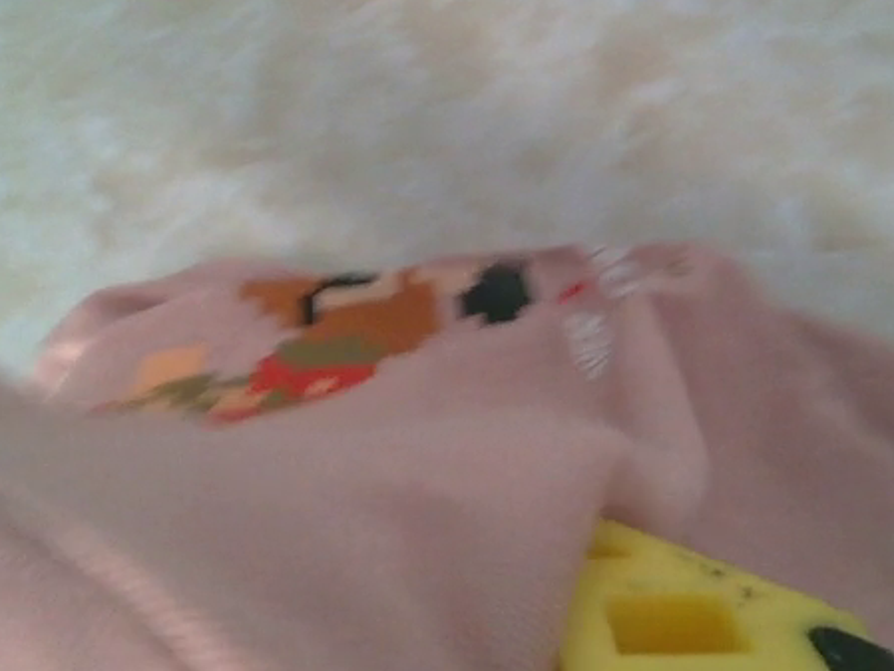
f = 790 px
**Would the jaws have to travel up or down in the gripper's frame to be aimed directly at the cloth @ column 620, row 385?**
Down

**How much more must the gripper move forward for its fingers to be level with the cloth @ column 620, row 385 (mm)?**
About 139 mm

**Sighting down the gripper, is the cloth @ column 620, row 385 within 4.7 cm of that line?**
Nope

